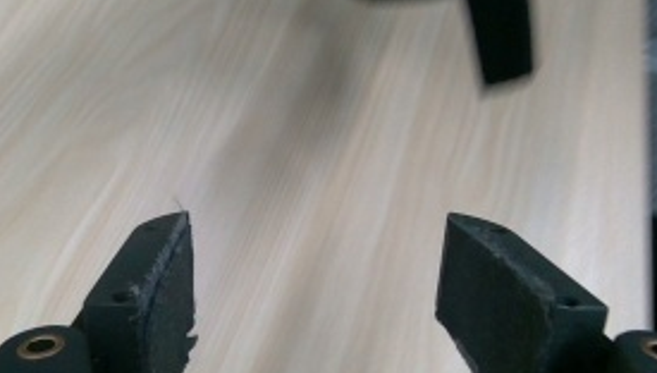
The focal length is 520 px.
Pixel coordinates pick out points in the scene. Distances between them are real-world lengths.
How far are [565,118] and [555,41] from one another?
5.5 centimetres

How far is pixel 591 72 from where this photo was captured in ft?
0.942

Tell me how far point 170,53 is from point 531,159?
18.9cm

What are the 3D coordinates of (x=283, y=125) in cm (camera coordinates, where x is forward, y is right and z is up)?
(25.3, -2.3, 2.9)

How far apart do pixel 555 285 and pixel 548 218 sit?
0.543 ft

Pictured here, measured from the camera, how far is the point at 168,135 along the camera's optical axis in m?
0.245

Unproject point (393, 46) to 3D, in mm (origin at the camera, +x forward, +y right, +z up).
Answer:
(290, 33, 75)

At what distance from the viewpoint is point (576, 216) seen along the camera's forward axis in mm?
235

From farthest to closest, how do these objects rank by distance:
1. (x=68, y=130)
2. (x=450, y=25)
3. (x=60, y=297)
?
(x=450, y=25), (x=68, y=130), (x=60, y=297)

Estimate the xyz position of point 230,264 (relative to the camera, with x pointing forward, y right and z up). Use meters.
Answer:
(0.209, -0.041, -0.032)

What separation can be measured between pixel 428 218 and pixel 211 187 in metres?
0.096

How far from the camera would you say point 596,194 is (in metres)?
0.242

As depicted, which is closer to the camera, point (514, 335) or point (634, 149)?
point (514, 335)

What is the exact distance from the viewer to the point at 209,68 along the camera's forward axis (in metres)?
0.273

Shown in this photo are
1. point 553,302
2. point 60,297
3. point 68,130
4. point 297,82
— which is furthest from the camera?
point 297,82

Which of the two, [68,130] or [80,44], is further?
[80,44]

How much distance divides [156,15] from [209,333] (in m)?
0.194

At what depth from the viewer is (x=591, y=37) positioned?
0.996 ft

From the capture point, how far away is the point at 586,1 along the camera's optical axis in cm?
32.2

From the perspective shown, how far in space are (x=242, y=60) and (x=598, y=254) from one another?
0.625 ft

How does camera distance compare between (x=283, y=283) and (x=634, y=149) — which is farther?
(x=634, y=149)

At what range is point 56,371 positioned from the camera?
0.059 metres

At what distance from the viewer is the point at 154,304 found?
0.074 metres
